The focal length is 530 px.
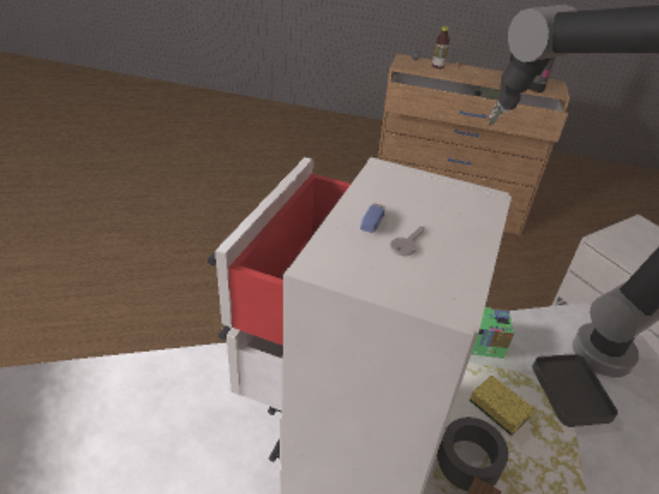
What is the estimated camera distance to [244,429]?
912mm

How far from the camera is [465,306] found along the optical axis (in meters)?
0.46

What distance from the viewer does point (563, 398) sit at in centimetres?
98.9

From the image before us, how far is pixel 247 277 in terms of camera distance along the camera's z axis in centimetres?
53.2

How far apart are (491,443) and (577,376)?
0.28m

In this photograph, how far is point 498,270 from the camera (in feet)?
8.42

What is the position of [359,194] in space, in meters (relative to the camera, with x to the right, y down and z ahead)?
(0.034, -0.059, 0.596)

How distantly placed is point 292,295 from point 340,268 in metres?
0.05

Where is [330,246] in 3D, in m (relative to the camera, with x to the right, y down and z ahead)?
(0.001, -0.001, 0.519)

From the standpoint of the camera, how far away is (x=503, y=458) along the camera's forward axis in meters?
0.84

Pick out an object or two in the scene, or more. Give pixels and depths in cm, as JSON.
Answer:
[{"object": "tray", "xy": [574, 390], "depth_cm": 100.6}, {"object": "sponge", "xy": [501, 405], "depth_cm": 93.9}]

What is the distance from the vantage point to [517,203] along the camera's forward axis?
2684mm

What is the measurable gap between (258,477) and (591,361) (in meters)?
0.68

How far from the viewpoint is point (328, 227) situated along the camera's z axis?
54.4cm
